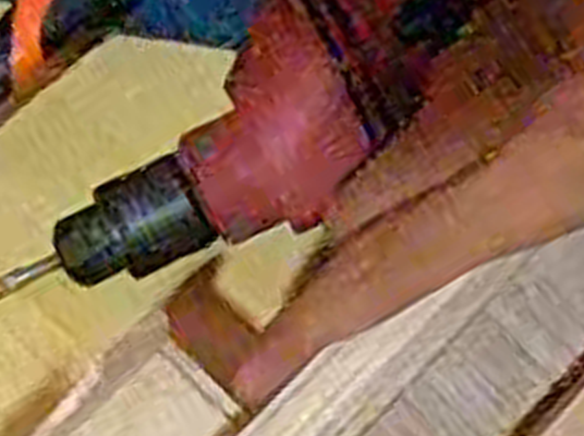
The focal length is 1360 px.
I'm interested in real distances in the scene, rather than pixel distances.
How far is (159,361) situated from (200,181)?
0.290 ft

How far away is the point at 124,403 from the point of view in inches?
13.78

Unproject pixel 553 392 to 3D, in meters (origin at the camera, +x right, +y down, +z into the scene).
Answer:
(0.062, 0.042, 0.337)

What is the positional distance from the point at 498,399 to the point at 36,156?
0.194 meters

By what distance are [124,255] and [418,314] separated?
147mm

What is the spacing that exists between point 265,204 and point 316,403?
130 millimetres

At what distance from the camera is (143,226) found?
426 millimetres

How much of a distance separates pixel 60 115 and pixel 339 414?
0.653 ft

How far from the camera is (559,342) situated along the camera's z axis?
1.113 ft

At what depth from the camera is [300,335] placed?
308mm

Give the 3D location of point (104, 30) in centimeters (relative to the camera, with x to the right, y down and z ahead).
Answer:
(-6.6, -6.6, 47.3)

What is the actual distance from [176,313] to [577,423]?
17.6 centimetres

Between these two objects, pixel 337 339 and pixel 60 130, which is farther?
pixel 60 130

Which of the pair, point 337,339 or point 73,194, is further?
point 73,194

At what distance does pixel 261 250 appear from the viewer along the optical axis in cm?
45.3

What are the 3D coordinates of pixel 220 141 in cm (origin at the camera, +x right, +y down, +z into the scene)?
(-2.3, -2.4, 43.0)

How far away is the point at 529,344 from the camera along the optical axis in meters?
0.338

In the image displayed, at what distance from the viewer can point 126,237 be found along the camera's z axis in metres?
0.427

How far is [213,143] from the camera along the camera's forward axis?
1.418 feet

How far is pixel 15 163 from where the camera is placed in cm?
45.5
